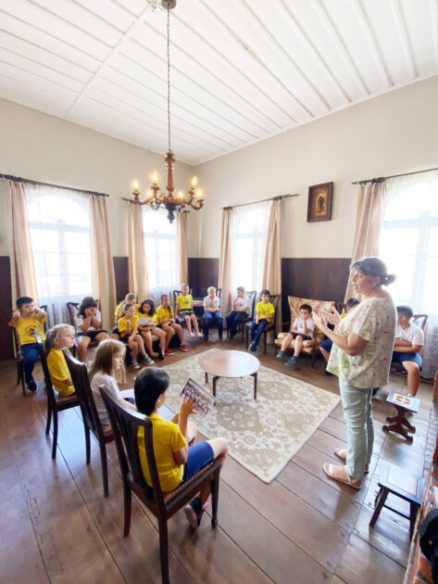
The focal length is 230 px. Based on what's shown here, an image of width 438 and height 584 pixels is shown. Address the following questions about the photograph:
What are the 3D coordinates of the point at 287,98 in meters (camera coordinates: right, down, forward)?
(0.91, -2.58, 3.12)

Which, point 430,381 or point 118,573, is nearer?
point 118,573

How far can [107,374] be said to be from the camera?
1.57m

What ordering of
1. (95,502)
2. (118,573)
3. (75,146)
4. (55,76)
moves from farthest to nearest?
(75,146)
(55,76)
(95,502)
(118,573)

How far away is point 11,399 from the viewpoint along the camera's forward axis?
2471 millimetres

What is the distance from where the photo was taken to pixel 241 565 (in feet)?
3.84

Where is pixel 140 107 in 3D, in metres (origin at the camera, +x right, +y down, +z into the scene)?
(-1.12, -2.61, 3.32)

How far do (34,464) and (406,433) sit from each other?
3010 millimetres

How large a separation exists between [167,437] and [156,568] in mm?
752

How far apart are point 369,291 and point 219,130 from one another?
3829mm

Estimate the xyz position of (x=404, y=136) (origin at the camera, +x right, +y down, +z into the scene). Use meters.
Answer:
(2.32, -1.94, 2.93)

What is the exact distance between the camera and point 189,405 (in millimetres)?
1194

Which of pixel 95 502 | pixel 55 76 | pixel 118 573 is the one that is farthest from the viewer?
pixel 55 76

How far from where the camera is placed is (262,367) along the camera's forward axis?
3275 mm

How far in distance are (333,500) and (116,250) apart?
14.6 ft

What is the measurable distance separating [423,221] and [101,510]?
4.17 metres

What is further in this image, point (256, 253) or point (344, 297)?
point (256, 253)

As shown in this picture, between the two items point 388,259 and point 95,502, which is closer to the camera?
point 95,502

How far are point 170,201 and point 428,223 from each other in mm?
3072

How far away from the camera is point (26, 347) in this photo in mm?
2727

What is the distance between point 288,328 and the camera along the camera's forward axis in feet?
13.5

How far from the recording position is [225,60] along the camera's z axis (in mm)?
2469

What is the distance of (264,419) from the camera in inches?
86.9
